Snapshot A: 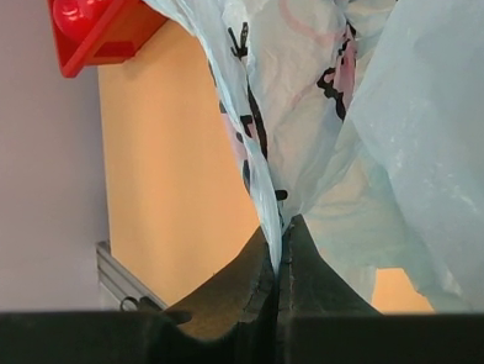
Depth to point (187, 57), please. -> approximately 0.502 m
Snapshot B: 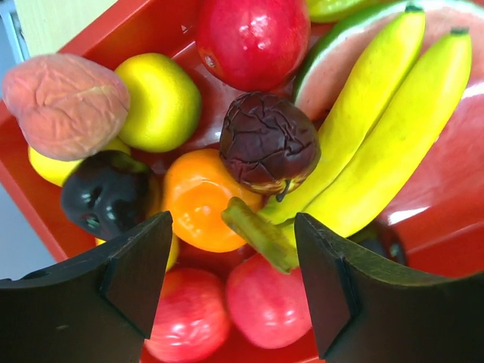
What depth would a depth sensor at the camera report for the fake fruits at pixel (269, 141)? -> approximately 0.165 m
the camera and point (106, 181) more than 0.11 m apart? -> yes
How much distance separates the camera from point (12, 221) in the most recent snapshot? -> approximately 0.302 m
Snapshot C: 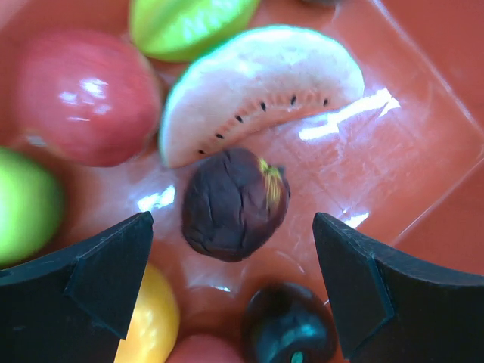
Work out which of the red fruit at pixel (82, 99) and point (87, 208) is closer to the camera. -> the red fruit at pixel (82, 99)
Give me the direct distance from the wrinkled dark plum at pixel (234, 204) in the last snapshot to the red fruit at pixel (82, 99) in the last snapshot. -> approximately 0.090 m
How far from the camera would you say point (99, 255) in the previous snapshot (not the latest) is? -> approximately 0.090 m
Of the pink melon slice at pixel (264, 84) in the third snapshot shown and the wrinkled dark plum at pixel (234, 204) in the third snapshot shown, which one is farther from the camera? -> the pink melon slice
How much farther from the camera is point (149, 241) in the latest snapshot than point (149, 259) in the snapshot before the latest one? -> 0.032 m
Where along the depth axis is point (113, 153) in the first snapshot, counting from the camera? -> approximately 0.730 m
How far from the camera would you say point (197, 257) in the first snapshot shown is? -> approximately 0.553 m
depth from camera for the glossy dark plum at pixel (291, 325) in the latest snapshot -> approximately 0.175 m
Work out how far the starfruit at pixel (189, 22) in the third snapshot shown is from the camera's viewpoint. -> approximately 0.168 m
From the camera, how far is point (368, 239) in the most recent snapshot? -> approximately 0.105 m
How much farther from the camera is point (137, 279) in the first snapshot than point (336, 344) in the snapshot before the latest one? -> 0.639 m
